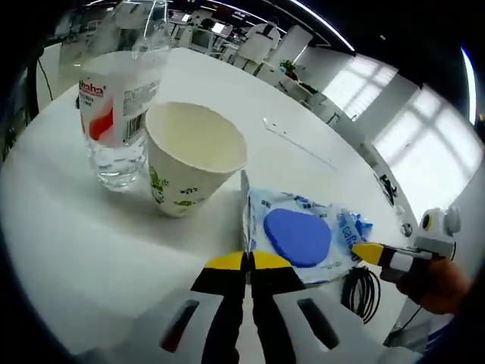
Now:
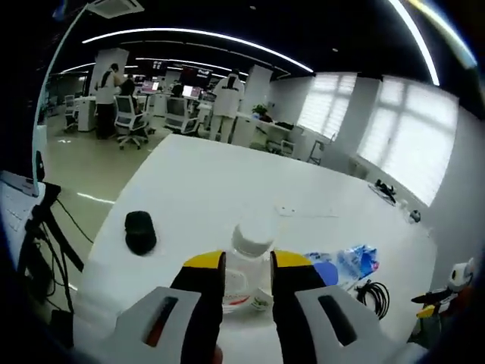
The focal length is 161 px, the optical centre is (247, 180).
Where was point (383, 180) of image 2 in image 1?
[389, 178]
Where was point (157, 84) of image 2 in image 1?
[188, 16]
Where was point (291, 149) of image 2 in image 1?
hidden
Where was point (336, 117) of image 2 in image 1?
[362, 101]
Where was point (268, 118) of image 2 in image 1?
[294, 76]
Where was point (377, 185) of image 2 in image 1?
[382, 179]
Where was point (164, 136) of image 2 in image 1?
hidden
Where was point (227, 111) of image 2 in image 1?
[254, 57]
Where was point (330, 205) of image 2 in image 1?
[330, 157]
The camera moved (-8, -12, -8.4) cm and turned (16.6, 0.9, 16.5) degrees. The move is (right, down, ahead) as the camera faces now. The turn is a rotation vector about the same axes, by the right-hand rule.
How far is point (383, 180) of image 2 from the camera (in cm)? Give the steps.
Match in image 1: (389, 178)
Lens distortion: too large to triangulate
Depth ~ 192.3 cm
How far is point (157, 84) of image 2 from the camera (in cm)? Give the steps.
Match in image 1: (188, 16)
Lens distortion: too large to triangulate
Depth ~ 235.1 cm
